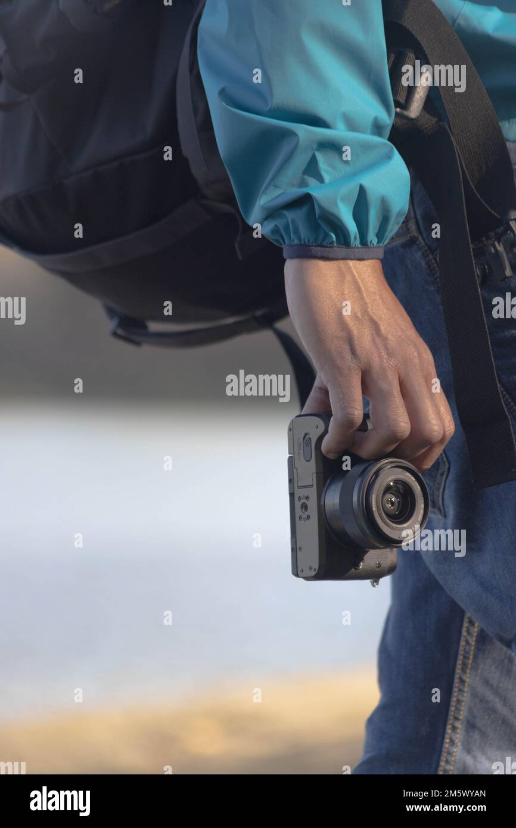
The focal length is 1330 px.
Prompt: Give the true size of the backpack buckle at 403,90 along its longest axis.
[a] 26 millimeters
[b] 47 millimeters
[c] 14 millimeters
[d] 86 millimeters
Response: b

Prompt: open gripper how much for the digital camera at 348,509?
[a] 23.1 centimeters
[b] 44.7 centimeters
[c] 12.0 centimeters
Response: c

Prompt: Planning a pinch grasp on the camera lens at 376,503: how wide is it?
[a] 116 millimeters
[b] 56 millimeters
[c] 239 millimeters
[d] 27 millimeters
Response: b

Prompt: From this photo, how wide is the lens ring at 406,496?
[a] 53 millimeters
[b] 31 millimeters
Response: a

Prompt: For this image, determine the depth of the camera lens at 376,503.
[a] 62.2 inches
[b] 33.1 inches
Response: b

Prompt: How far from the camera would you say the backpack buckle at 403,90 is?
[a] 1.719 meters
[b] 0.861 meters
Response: b

